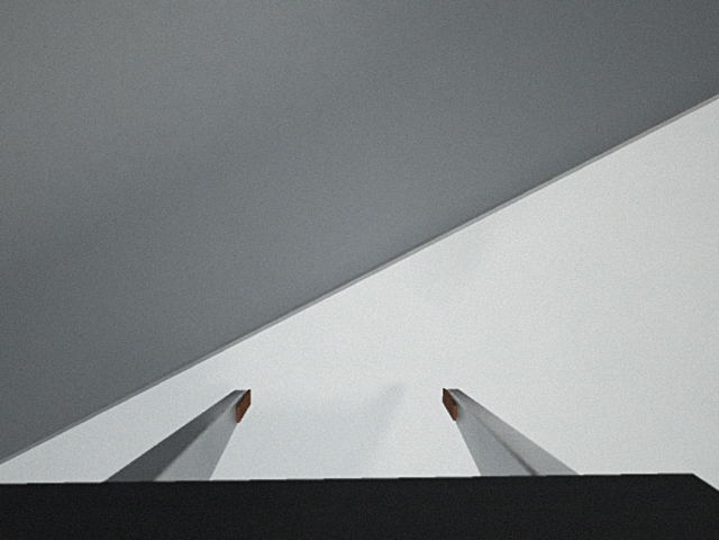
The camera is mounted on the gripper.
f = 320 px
Q1. Need to know the nearer one: pixel (646,231) or pixel (255,196).
A1. pixel (646,231)

Q2. What distance separates pixel (46,102) from the camera?
A2. approx. 95.2 centimeters

Q3. Please report the distance between the lens and pixel (282,263).
A3. approx. 97.4 centimeters

Q4. How far from the camera would you say pixel (118,309) is?
A4. approx. 99.9 centimeters

Q5. Could you check if pixel (654,325) is closer to the camera than 10 centimeters? Answer yes or no.
A5. no

Q6. If I'm looking through this camera, how far away is pixel (154,84)?
A6. approx. 94.0 centimeters

Q7. In three-dimensional space, how far apart are pixel (654,325) and pixel (255,196)?
A7. approx. 94.9 centimeters

